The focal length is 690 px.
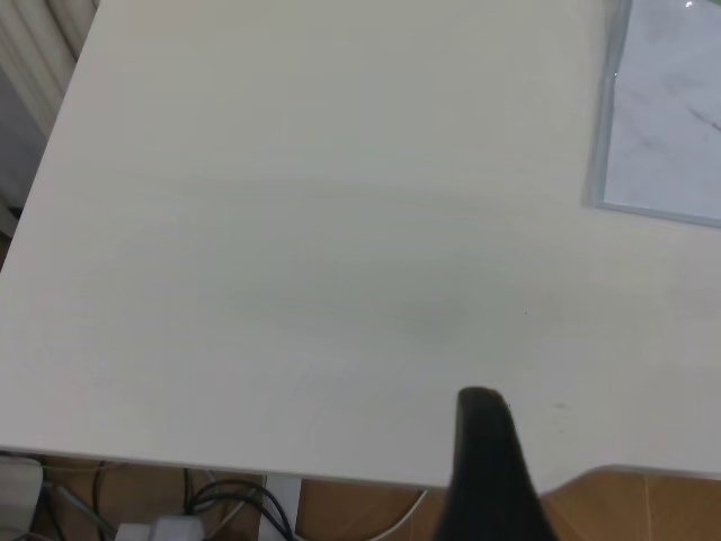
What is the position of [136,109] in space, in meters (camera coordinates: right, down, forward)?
(-0.194, -0.142, 0.582)

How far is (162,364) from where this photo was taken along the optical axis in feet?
1.580

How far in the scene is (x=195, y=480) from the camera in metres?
1.197

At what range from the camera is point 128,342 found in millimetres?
489

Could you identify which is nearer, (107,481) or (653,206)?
(653,206)

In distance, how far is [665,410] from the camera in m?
0.468

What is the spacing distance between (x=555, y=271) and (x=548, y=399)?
9.9 cm

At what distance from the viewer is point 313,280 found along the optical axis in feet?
1.674

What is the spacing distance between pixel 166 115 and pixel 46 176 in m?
0.106

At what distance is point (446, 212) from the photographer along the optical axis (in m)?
0.536

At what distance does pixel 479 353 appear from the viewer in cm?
48.5

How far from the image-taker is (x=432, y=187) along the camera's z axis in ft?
1.793

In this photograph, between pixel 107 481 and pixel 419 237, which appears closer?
pixel 419 237

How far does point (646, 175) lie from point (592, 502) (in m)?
0.802

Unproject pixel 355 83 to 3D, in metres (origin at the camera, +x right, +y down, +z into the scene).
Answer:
(-0.011, -0.167, 0.593)

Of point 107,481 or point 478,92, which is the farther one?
point 107,481

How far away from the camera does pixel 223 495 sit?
116.3cm

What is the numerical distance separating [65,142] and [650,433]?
49.4 cm

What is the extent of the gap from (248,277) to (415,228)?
0.433 feet

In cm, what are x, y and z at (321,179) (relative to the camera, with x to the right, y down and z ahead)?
(-3.7, -7.9, 55.0)

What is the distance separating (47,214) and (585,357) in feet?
1.358
